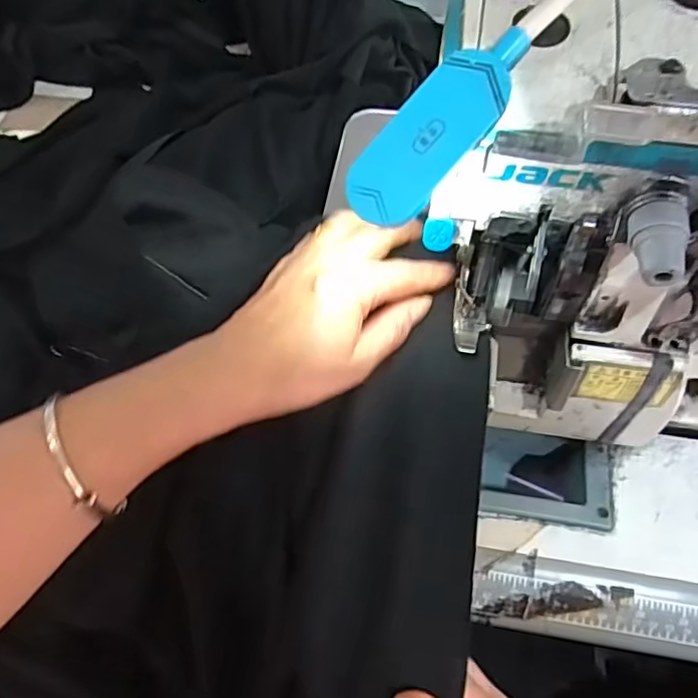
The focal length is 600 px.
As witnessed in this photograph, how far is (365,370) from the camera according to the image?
0.993ft

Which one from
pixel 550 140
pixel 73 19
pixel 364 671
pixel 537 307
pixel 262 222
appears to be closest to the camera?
pixel 550 140

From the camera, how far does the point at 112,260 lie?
1.230 feet

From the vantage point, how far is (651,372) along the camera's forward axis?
0.32 m

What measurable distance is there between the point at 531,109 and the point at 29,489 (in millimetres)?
258

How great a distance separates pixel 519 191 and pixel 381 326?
0.09 m

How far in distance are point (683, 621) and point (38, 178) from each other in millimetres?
536

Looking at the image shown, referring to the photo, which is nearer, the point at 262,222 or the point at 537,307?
the point at 537,307

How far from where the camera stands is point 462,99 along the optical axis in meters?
0.23

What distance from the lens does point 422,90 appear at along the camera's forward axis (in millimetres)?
226

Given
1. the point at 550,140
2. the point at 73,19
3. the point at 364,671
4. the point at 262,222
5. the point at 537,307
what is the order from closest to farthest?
the point at 550,140 → the point at 364,671 → the point at 537,307 → the point at 262,222 → the point at 73,19

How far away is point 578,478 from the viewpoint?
407 mm

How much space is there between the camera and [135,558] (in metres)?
0.35

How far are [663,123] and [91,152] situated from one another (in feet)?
1.28

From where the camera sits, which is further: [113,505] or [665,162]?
[113,505]

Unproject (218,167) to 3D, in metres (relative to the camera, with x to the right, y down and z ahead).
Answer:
(-0.091, -0.125, 0.413)

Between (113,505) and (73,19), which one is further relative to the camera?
(73,19)

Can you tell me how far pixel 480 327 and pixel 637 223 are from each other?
0.10 metres

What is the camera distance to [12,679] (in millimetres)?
443

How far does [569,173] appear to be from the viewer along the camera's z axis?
0.26m

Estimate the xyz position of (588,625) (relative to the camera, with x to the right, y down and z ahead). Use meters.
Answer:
(0.148, 0.171, 0.368)

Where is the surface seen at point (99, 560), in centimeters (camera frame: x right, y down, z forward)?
(-14.7, 12.4, 35.2)

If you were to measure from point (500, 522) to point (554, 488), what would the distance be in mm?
104
